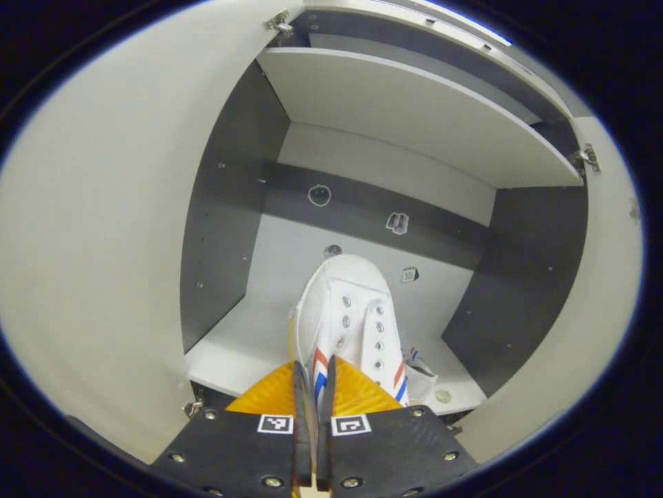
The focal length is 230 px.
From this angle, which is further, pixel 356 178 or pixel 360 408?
pixel 356 178

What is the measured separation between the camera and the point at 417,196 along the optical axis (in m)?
0.283

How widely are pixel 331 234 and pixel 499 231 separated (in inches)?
10.64

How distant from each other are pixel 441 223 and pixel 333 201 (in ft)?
0.528

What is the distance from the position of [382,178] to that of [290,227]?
14.3 cm

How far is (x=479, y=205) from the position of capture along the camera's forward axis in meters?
0.294

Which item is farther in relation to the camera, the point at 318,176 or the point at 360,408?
the point at 318,176

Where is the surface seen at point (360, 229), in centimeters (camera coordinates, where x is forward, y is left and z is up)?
(28.6, -3.8, 2.9)

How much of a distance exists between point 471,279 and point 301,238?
287 millimetres

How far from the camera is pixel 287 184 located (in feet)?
0.887

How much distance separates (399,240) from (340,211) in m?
0.091

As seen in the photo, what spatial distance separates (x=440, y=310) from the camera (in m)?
0.323

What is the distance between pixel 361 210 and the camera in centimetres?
28.1

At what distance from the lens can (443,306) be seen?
32.2 centimetres

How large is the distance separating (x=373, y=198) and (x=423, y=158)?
11.0cm

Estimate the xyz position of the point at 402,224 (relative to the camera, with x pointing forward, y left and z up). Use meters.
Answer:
(0.288, -0.097, 0.038)

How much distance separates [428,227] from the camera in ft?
0.955

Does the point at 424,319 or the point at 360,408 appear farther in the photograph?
the point at 424,319

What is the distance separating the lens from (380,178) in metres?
0.276

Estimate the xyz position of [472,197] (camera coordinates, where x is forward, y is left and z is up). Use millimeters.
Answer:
(291, -227, 93)

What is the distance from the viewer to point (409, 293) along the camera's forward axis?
310mm
